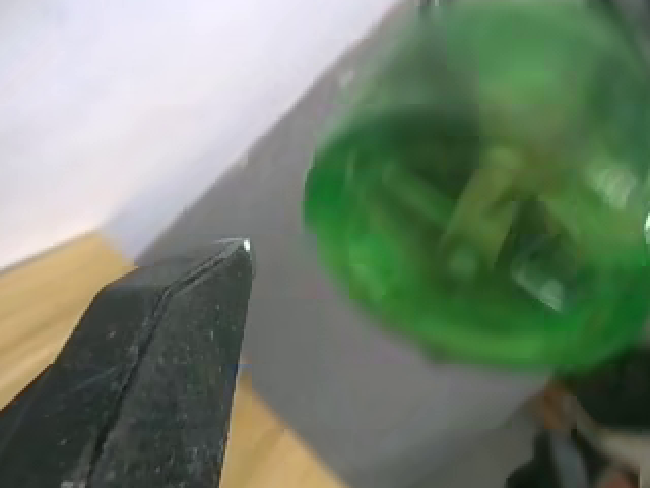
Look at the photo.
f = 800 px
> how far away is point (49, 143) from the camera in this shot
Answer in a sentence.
Point (49, 143) is at a depth of 37.6 cm.
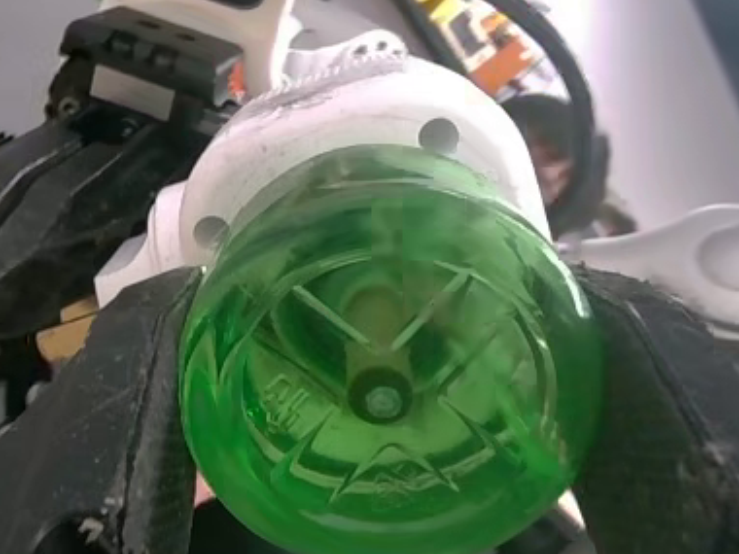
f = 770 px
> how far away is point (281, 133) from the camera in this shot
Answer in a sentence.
Point (281, 133) is at a depth of 11.3 cm.
